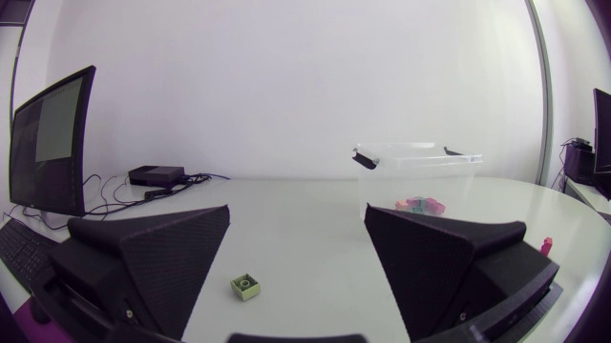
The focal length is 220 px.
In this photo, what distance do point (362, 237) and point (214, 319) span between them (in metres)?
0.323

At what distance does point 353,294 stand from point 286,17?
851mm

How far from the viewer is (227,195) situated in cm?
65.3

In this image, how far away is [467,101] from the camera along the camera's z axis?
697 millimetres

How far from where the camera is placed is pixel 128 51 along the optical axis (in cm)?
75.6

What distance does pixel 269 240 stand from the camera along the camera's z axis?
1.365 feet

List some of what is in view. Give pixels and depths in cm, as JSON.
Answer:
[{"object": "lime brick", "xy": [246, 285], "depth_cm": 27.1}]

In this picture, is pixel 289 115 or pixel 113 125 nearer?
pixel 289 115

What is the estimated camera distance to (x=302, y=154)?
0.800 metres

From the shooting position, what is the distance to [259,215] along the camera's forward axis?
0.525 m

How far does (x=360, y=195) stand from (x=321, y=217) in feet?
0.371

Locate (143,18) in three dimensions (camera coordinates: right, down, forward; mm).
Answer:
(-765, -687, 715)

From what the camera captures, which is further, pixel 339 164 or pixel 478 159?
pixel 339 164

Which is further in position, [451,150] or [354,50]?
[354,50]

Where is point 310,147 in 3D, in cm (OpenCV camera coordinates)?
(5.2, -3.0, 79.2)

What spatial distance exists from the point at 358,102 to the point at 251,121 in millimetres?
399

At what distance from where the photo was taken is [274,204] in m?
0.596

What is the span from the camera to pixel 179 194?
2.122 ft
